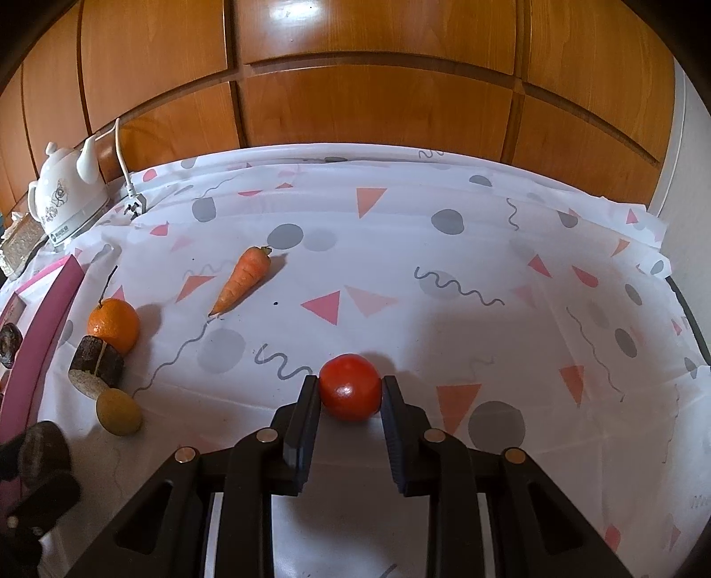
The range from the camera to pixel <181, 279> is nineteen centimetres.
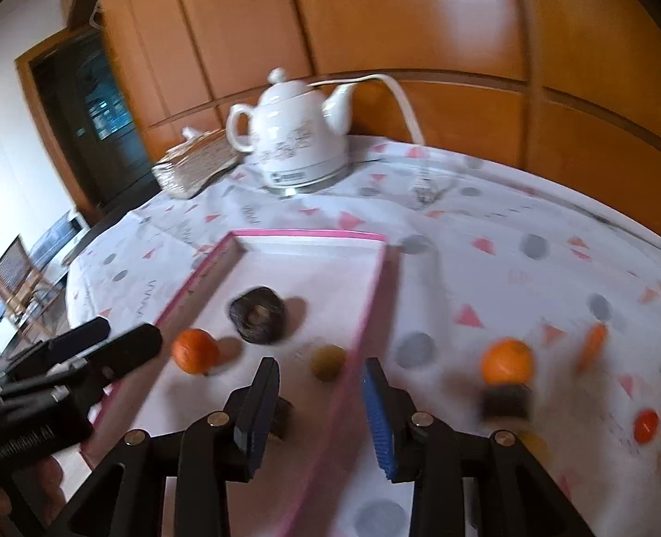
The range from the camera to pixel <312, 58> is forty-four centimetres.
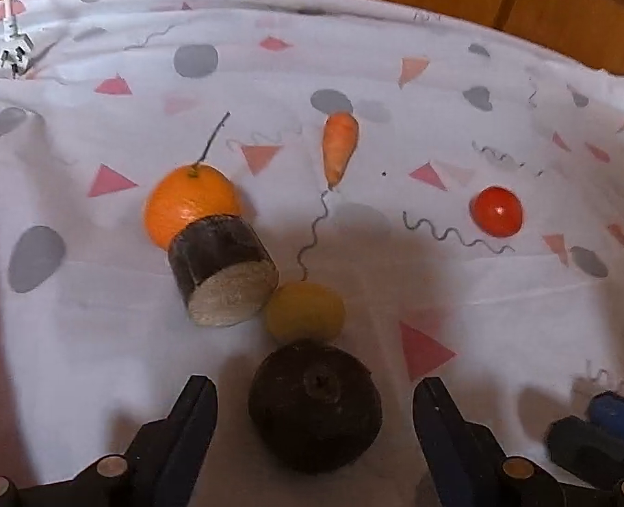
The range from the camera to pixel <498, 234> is twenty-three centimetres.
